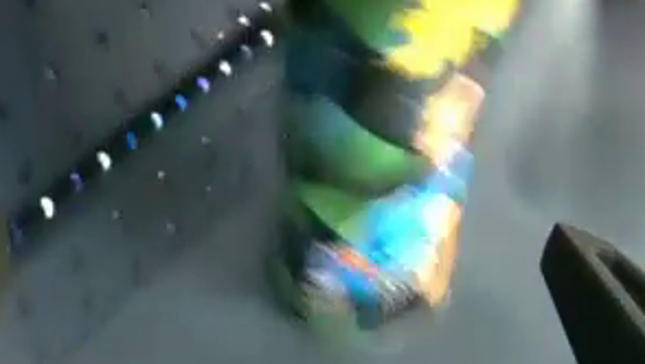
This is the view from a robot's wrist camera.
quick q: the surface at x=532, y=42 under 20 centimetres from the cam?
No

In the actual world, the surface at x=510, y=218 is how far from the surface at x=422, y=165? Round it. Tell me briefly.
About 12 centimetres, straight-line.

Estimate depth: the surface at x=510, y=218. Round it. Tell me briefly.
Approximately 32 centimetres.

